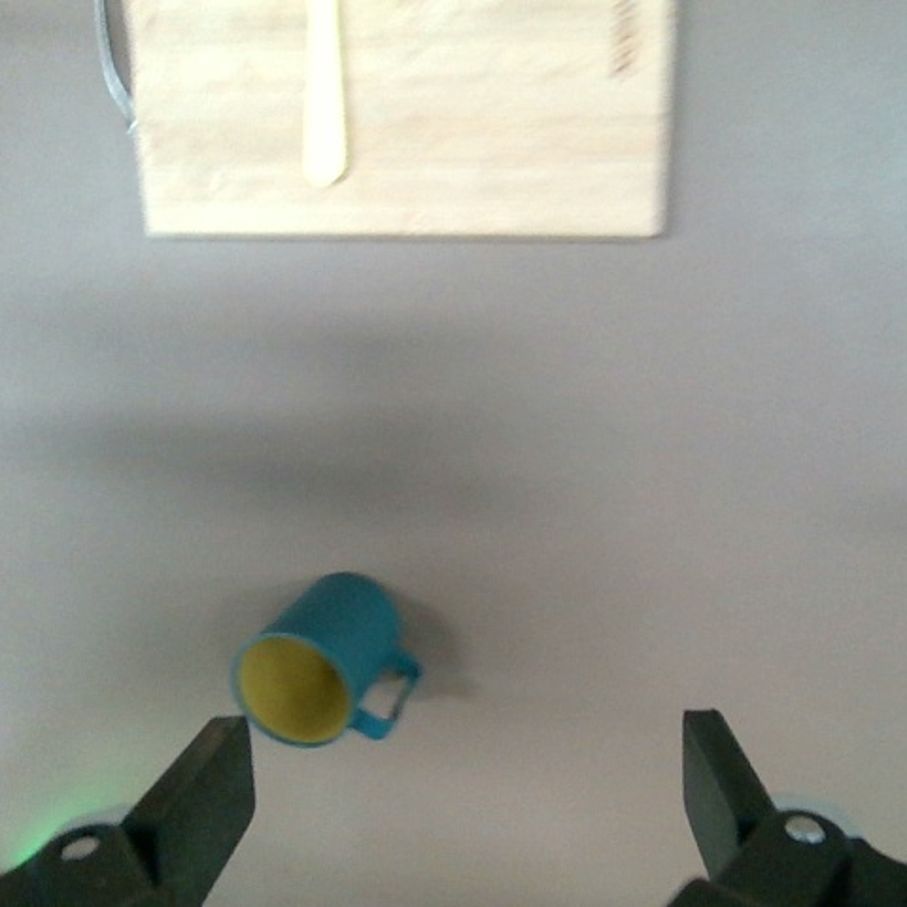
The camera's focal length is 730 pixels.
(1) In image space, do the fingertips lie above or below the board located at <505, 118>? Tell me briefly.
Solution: The fingertips appear below the board located at <505, 118> in the image.
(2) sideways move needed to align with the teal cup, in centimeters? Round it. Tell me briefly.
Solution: Should be 14 centimetres to the left.
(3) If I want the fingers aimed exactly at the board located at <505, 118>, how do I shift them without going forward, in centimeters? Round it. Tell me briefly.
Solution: The offset is 0 centimetres to the right and 22 centimetres up.
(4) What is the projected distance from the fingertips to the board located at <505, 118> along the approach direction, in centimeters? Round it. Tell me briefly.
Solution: 28 centimetres from the fingertips.
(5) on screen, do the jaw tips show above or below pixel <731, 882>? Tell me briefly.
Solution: The jaw tips appear above pixel <731, 882> in the image.
